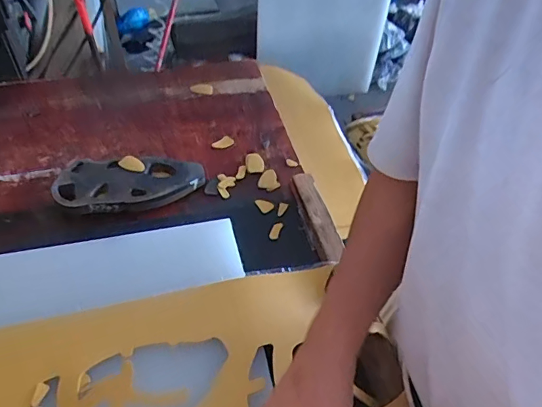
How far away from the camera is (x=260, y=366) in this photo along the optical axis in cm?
49.8

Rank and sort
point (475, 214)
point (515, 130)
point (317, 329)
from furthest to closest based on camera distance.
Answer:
point (317, 329), point (475, 214), point (515, 130)

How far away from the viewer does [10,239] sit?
625 mm

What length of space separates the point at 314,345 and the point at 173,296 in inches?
8.40

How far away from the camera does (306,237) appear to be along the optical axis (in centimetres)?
64.5

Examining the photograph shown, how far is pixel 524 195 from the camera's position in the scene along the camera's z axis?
24.8 cm

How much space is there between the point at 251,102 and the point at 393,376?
0.54 m

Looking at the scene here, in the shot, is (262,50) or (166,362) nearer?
(166,362)

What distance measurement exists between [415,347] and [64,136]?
0.68m

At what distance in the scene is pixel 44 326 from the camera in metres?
0.50

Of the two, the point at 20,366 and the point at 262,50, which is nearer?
the point at 20,366

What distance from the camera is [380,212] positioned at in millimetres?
423

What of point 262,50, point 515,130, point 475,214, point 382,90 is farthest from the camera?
point 382,90

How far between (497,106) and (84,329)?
46.2 cm

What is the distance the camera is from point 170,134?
787 millimetres

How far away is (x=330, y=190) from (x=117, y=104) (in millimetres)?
1611

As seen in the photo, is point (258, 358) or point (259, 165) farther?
point (259, 165)

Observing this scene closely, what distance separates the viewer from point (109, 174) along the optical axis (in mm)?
675

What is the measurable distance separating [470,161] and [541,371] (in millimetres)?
130

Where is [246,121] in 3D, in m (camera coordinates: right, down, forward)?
(-0.044, -0.147, 0.809)

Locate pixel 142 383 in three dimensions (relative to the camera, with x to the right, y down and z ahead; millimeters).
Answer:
(-133, 186, 470)

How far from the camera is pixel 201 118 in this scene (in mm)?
812

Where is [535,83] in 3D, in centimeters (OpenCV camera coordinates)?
(13.7, -6.2, 23.5)
